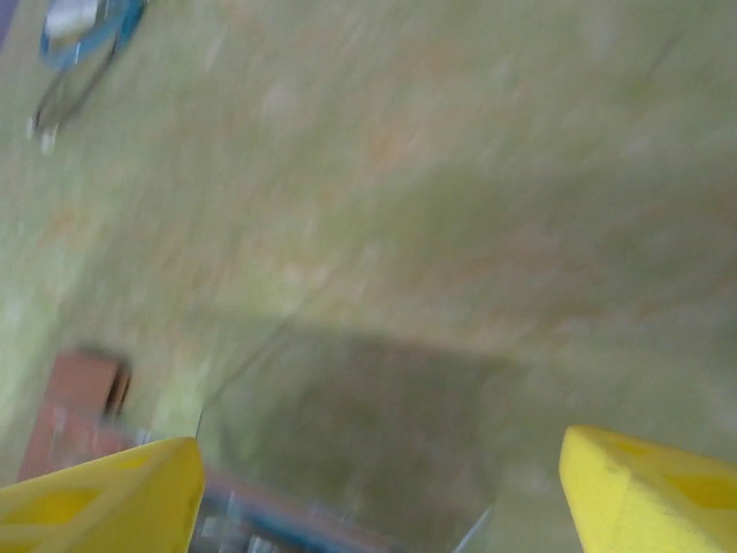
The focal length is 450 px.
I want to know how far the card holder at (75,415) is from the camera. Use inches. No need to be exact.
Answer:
Approximately 14 in
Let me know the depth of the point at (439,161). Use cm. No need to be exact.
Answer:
Approximately 28 cm
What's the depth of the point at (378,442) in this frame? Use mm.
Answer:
Approximately 253 mm
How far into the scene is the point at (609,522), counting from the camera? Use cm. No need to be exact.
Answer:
Approximately 8 cm
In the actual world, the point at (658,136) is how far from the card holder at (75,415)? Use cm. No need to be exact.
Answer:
Approximately 44 cm
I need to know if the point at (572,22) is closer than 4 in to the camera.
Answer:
No
